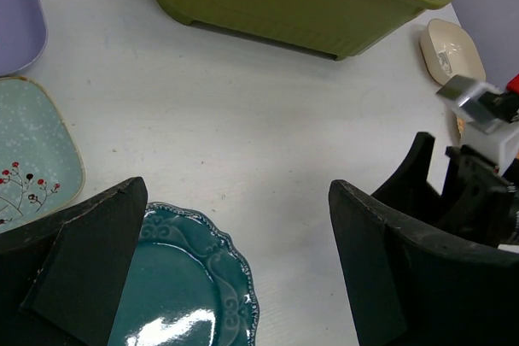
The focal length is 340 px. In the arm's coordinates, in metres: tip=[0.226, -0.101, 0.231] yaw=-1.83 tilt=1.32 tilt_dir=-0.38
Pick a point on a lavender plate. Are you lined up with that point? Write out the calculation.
Lavender plate: pixel (14, 32)
Where the gripper would land if lowered vertically: (149, 241)
Error right in the image ~ -0.158 m
Error up in the image ~ 0.193 m
Image right, in the arm's axes = (cos(yaw), sin(yaw)) = (cos(-1.83), sin(-1.83)) = (-0.256, -0.967)
Image up, in the arm's axes = (-sin(yaw), cos(yaw)) = (0.967, -0.256)
Move = error right * image right + error up * image up = -0.158 * (-0.256, -0.967) + 0.193 * (0.967, -0.256) = (0.227, 0.103) m
Goal = tip + move = (0.226, -0.101) + (0.227, 0.103) = (0.453, 0.002) m
Distance to move = sqrt(0.227**2 + 0.103**2) = 0.249 m
Lined up (within 0.02 m)? 0.249 >= 0.02, so no
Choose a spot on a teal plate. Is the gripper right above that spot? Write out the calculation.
Teal plate: pixel (189, 298)
Where the gripper would land if lowered vertically: (149, 241)
Error right in the image ~ 0.045 m
Error up in the image ~ -0.050 m
Image right, in the arm's axes = (cos(yaw), sin(yaw)) = (cos(-1.83), sin(-1.83)) = (-0.256, -0.967)
Image up, in the arm's axes = (-sin(yaw), cos(yaw)) = (0.967, -0.256)
Move = error right * image right + error up * image up = 0.045 * (-0.256, -0.967) + (-0.050) * (0.967, -0.256) = (-0.060, -0.031) m
Goal = tip + move = (0.226, -0.101) + (-0.060, -0.031) = (0.166, -0.132) m
Distance to move = sqrt((-0.060)**2 + (-0.031)**2) = 0.068 m
Lined up (within 0.02 m)? 0.068 >= 0.02, so no
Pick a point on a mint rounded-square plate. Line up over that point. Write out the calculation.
Mint rounded-square plate: pixel (31, 162)
Where the gripper would land if lowered vertically: (149, 241)
Error right in the image ~ -0.113 m
Error up in the image ~ 0.062 m
Image right, in the arm's axes = (cos(yaw), sin(yaw)) = (cos(-1.83), sin(-1.83)) = (-0.256, -0.967)
Image up, in the arm's axes = (-sin(yaw), cos(yaw)) = (0.967, -0.256)
Move = error right * image right + error up * image up = -0.113 * (-0.256, -0.967) + 0.062 * (0.967, -0.256) = (0.089, 0.093) m
Goal = tip + move = (0.226, -0.101) + (0.089, 0.093) = (0.315, -0.008) m
Distance to move = sqrt(0.089**2 + 0.093**2) = 0.129 m
Lined up to begin with (within 0.02 m)? 0.129 >= 0.02, so no
